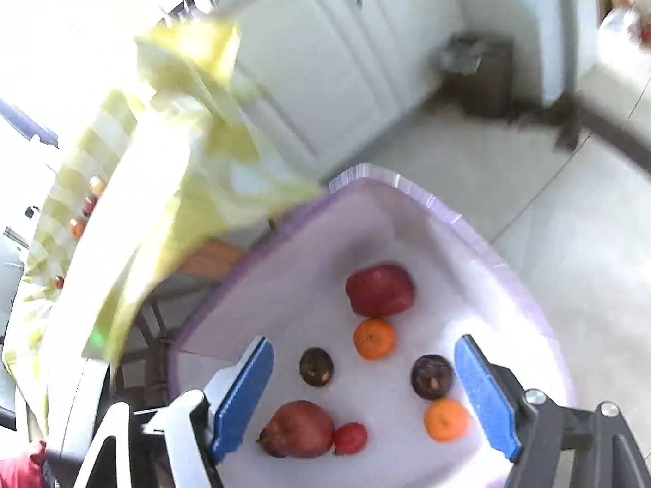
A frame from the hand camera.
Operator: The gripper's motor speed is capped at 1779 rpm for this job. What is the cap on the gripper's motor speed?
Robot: 1779 rpm
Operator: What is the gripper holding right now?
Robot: Nothing; its jaws are open
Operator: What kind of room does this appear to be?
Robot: A kitchen-like room
Operator: what is distance of the dark round fruit @ (316, 366) to the camera
(Unit: millimetres)
Robot: Approximately 299 mm.
Operator: Would a 20 mm slot accommodate the orange @ (375, 338) widthwise?
Robot: No.
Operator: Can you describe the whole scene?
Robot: A gripper with blue pads is positioned over a pale bin containing several red, orange and dark brown fruit-like items. A yellow and white checked cloth hangs at the left. Behind the bin are a light tiled floor, white cabinet doors and a dark bin.
